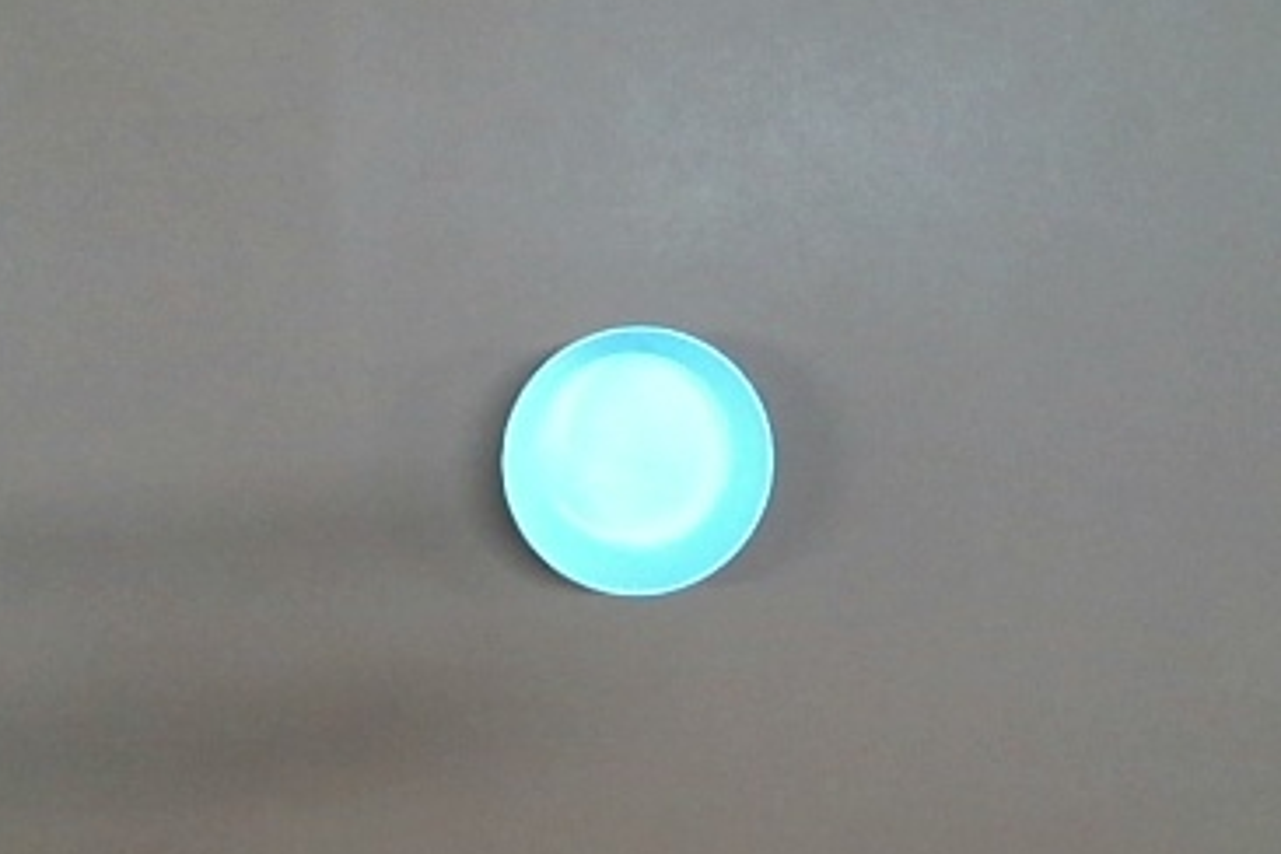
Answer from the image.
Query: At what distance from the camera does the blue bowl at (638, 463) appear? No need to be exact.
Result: approximately 0.63 meters
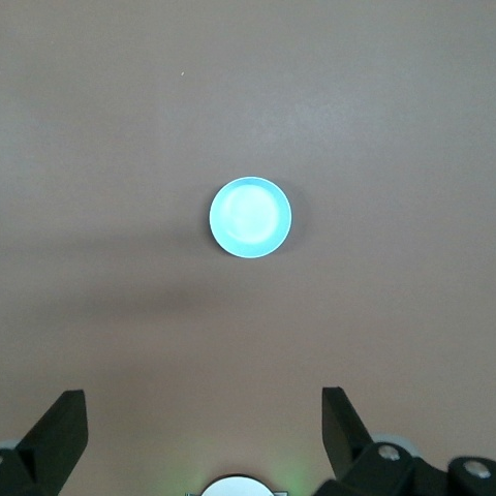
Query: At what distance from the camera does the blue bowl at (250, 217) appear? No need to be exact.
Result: approximately 0.62 meters
